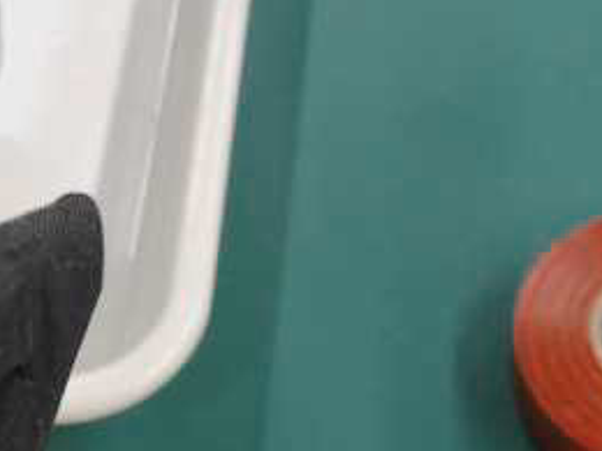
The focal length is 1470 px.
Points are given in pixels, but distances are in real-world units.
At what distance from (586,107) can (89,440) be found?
0.553ft

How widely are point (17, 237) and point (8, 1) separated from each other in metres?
0.319

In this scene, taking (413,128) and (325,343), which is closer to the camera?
(325,343)

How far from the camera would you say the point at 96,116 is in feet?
1.380

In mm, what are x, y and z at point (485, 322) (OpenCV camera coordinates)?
(47, 25, 378)

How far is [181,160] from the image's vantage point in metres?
0.382

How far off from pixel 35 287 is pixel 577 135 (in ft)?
0.959

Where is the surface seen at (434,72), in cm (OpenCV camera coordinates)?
(3.9, -4.5, 42.8)

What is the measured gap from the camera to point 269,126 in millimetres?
418

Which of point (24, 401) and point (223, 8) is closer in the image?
point (24, 401)

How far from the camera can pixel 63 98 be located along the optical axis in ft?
1.395

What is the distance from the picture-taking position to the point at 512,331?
37.7cm

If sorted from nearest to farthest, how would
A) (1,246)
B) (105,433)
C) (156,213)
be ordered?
(1,246), (105,433), (156,213)

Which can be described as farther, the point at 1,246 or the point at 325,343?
the point at 325,343

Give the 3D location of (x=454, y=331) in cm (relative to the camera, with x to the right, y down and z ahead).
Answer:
(3.9, 2.7, 37.7)

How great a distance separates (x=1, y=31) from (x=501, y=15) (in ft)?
0.492

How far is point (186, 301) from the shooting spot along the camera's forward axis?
1.104ft

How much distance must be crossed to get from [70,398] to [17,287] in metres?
0.194

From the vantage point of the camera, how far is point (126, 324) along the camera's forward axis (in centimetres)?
37.9

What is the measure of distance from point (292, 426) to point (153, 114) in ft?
0.352

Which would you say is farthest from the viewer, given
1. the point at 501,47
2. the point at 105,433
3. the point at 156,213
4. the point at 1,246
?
the point at 501,47

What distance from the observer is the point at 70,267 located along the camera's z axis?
154 millimetres

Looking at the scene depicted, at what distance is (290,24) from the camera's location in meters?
0.441
